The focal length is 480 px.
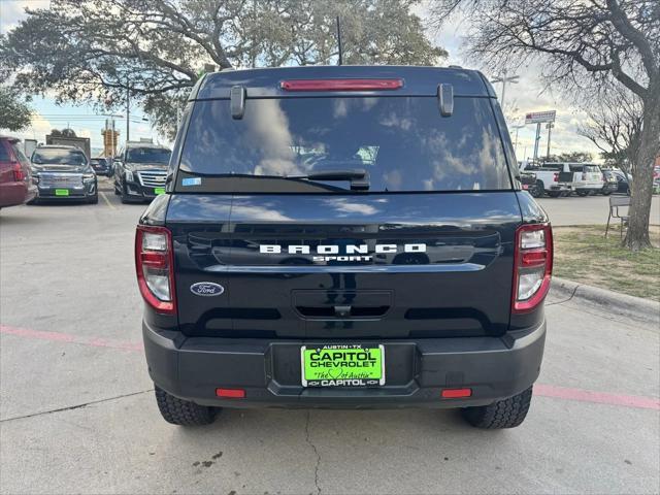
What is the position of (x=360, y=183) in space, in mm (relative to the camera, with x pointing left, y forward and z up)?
(-143, 2248, 303)

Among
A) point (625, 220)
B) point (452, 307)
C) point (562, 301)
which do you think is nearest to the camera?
point (452, 307)

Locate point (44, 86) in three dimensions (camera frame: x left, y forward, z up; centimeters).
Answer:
(1249, 2092, 707)

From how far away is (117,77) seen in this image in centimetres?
2164

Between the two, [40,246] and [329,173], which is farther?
[40,246]

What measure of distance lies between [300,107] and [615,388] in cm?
306

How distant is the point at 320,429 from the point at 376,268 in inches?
50.8

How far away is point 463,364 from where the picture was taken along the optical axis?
85.0 inches

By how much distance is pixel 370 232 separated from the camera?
2146mm

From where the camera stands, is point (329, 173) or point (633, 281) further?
point (633, 281)

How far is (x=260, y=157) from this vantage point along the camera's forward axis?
2.32m

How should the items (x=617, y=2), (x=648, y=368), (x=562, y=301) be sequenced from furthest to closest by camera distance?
(x=617, y=2)
(x=562, y=301)
(x=648, y=368)

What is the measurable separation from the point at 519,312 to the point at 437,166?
2.61ft

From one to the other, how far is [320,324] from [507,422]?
140 centimetres

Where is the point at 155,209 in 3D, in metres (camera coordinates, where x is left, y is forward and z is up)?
(0.84, 2.31, 0.18)

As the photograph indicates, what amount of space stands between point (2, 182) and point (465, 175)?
10.9m

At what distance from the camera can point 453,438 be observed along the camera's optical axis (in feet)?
9.29

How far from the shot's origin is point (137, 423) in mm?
2982

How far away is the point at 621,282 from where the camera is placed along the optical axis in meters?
6.15

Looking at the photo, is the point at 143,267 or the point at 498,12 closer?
the point at 143,267

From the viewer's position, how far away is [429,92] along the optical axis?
241cm

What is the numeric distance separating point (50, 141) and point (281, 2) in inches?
900

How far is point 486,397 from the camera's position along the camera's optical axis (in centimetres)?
224
